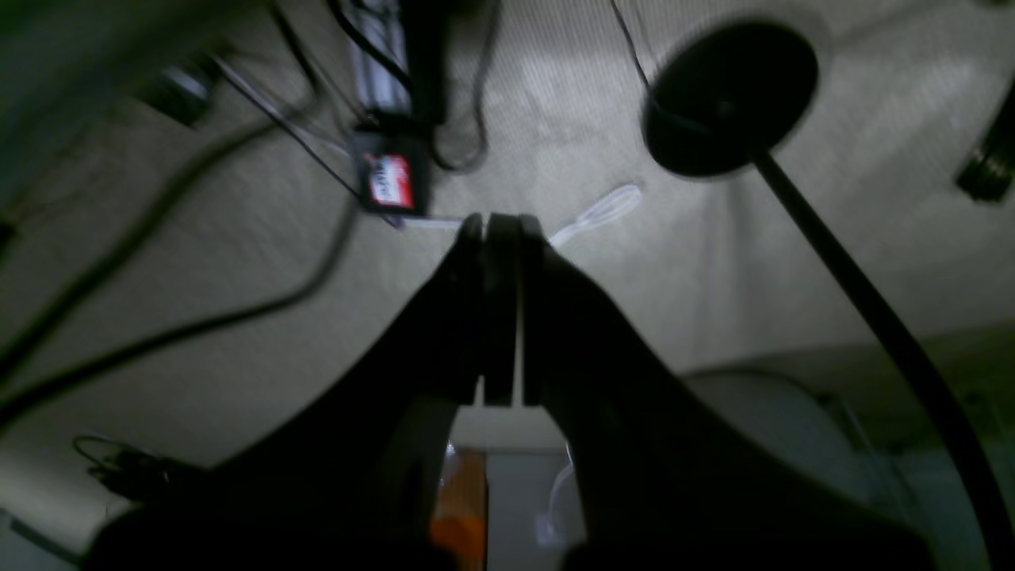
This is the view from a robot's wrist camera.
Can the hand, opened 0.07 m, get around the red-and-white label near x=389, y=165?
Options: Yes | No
Yes
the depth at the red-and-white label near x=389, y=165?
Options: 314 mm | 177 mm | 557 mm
557 mm
